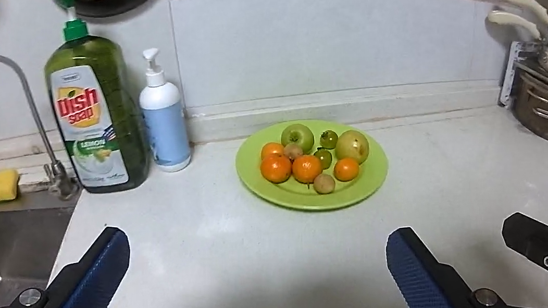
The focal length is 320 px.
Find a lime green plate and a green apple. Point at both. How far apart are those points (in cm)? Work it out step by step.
Lime green plate: at (291, 194), depth ≈ 40.5 cm
Green apple: at (297, 135), depth ≈ 46.8 cm
Difference in the image plane ≈ 7.8 cm
Depth difference = 46.8 - 40.5 = 6.3 cm
Total distance = sqrt(difference in the image plane^2 + depth difference^2) = sqrt(7.8^2 + 6.3^2) = 10.0 cm
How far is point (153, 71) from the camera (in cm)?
41.4
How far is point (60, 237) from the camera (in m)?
0.382
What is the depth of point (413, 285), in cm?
8.6
